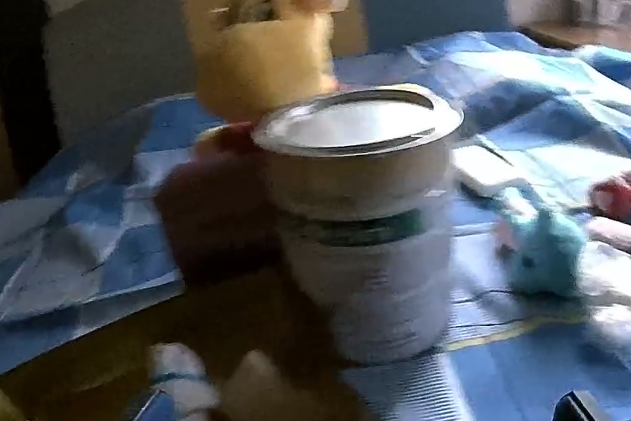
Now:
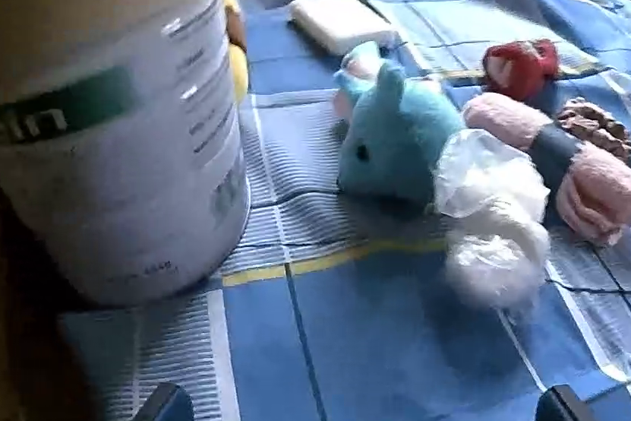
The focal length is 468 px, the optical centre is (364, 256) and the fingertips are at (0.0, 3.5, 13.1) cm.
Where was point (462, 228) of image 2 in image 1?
[595, 304]
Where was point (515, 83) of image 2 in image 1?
[614, 208]
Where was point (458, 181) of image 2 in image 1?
[589, 273]
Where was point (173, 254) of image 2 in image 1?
[417, 327]
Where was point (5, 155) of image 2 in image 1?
[324, 252]
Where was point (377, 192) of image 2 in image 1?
[536, 288]
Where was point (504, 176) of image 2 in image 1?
[617, 269]
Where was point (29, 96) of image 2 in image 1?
[371, 218]
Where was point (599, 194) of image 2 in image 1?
out of view
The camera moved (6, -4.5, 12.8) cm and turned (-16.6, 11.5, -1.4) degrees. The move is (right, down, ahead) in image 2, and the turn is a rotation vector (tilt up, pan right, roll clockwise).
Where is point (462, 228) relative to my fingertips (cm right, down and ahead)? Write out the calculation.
Same point in image 1: (595, 304)
Lens distortion: too large to triangulate
Depth ≈ 20.4 cm
Right of the camera = (x - centre x) · depth / focal length = (462 - 364) · 20.4 / 468 = 4.3 cm
Down from the camera = (y - centre y) · depth / focal length = (228 - 256) · 20.4 / 468 = -1.2 cm
Offset = (right, down, depth) - fingertips = (4.3, -1.2, 20.4) - (0.0, 3.5, 13.1) = (4.3, -4.7, 7.3) cm
Would closing now pinch that exact spot? no
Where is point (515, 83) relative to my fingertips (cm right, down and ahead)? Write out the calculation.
Same point in image 1: (614, 208)
Lens distortion: too large to triangulate
Depth ≈ 31.5 cm
Right of the camera ≈ 11.2 cm
Down from the camera ≈ -12.8 cm
Offset = (right, down, depth) - fingertips = (11.2, -12.8, 31.5) - (0.0, 3.5, 13.1) = (11.2, -16.3, 18.4) cm
Would closing now pinch that exact spot? no
